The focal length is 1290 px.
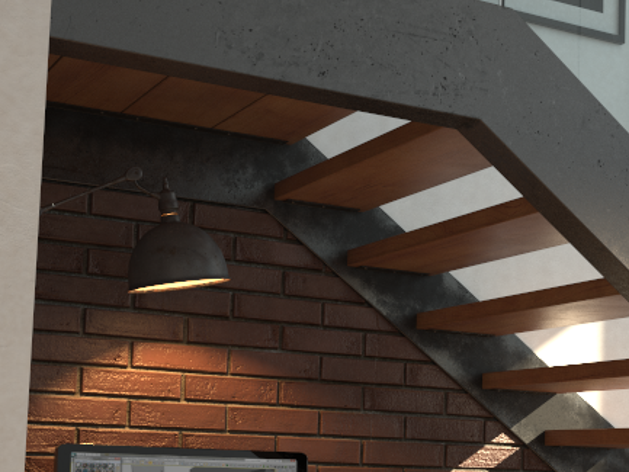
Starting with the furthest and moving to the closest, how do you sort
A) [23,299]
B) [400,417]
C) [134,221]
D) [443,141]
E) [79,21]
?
[400,417]
[134,221]
[443,141]
[79,21]
[23,299]

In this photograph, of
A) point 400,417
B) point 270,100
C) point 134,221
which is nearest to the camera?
point 270,100

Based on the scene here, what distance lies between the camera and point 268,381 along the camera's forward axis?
3827 millimetres

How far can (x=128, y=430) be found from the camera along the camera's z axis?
143 inches

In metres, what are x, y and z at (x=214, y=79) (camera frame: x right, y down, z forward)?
(-0.20, -0.31, 2.65)

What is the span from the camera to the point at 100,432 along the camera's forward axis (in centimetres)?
360

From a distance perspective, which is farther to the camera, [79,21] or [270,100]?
[270,100]

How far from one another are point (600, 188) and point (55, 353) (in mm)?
1563

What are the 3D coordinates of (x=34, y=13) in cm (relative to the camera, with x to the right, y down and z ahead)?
(-47, -37, 228)

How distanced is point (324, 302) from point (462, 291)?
1.61 ft

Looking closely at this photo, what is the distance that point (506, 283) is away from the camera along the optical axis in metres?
4.23

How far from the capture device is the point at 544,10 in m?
3.00

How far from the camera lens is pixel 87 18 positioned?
2.48 meters

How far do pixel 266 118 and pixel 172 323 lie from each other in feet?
2.10

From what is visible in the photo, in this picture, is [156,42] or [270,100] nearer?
[156,42]

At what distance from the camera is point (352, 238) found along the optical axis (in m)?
4.00

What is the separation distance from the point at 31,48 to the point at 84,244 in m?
1.46

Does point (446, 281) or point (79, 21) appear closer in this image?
point (79, 21)

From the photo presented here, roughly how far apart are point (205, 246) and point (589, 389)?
1399 millimetres

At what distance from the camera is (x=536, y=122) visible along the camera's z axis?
289cm

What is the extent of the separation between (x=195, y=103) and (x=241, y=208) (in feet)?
1.39

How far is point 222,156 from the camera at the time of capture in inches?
152

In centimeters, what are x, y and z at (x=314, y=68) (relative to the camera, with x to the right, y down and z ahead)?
(0, -34, 267)
